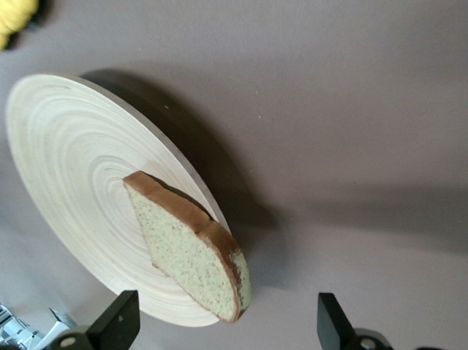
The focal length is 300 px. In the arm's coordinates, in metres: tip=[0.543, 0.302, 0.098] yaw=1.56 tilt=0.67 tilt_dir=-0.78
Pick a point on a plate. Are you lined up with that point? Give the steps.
Plate: at (77, 138)
Going straight down, the gripper lands at: (295, 206)
Offset right in the picture ≈ -0.218 m
Offset up in the picture ≈ 0.022 m
Picture right, in the arm's axes = (cos(yaw), sin(yaw)) = (cos(1.56), sin(1.56)) = (0.011, 1.000)
Picture up, in the arm's axes = (-sin(yaw), cos(yaw)) = (-1.000, 0.011)
Move = offset right × picture right + offset up × picture up = -0.218 × (0.011, 1.000) + 0.022 × (-1.000, 0.011) = (-0.024, -0.218) m
New position = tip + move = (0.543, 0.302) + (-0.024, -0.218) = (0.519, 0.084) m
Distance to move = √((-0.024)² + (-0.218)²) = 0.219 m
Lined up (within 0.02 m)? 0.219 ≥ 0.02, so no
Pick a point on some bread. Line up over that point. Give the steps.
Bread: at (192, 249)
Going straight down, the gripper lands at: (295, 206)
Offset right in the picture ≈ -0.063 m
Offset up in the picture ≈ -0.029 m
Picture right, in the arm's axes = (cos(yaw), sin(yaw)) = (cos(1.56), sin(1.56)) = (0.011, 1.000)
Picture up, in the arm's axes = (-sin(yaw), cos(yaw)) = (-1.000, 0.011)
Move = offset right × picture right + offset up × picture up = -0.063 × (0.011, 1.000) + (-0.029) × (-1.000, 0.011) = (0.028, -0.063) m
New position = tip + move = (0.543, 0.302) + (0.028, -0.063) = (0.571, 0.239) m
Distance to move = √(0.028² + (-0.063)²) = 0.069 m
Already lined up (within 0.02 m)? 0.069 ≥ 0.02, so no
